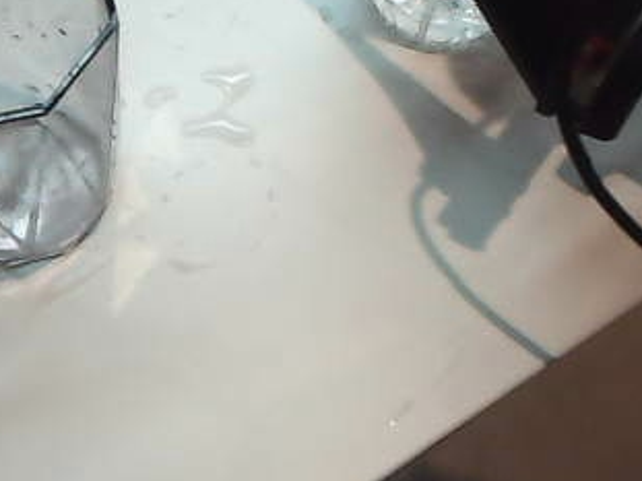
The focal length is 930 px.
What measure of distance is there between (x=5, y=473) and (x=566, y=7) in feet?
0.71

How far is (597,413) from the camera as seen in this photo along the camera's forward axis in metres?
1.13

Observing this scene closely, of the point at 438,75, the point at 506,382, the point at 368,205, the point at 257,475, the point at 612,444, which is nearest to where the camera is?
the point at 257,475

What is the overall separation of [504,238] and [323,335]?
76mm

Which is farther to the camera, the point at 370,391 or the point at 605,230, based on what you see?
the point at 605,230

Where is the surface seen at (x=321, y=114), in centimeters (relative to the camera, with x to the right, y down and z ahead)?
(0.0, -4.7, 34.9)

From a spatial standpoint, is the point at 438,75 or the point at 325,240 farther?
the point at 438,75

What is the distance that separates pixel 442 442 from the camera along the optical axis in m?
0.31

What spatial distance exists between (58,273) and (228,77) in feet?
0.32

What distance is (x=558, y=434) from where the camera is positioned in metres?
1.12

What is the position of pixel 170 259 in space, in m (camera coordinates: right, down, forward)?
(-0.052, 0.006, 0.319)

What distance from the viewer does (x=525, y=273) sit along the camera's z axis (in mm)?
333

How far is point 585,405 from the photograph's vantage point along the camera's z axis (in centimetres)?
113.8

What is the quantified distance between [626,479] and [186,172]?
90.9cm

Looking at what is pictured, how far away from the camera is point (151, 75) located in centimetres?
34.7

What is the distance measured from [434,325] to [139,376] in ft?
0.33

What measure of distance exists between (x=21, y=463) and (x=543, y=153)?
8.35 inches

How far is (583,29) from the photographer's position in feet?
0.87

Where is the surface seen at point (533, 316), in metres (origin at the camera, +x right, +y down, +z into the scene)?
(0.072, 0.026, 0.327)

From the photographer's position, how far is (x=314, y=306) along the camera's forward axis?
0.32m

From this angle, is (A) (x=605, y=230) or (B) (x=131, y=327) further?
(A) (x=605, y=230)

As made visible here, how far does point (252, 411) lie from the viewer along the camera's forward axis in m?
0.30

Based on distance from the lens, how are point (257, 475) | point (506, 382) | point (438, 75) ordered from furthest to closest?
point (438, 75) > point (506, 382) > point (257, 475)
